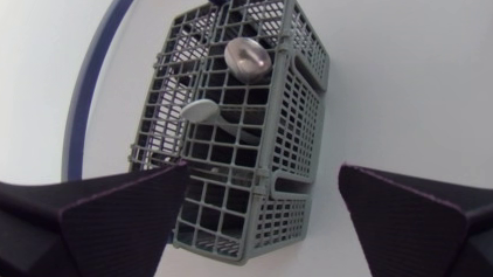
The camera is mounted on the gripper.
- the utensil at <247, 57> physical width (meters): 0.034
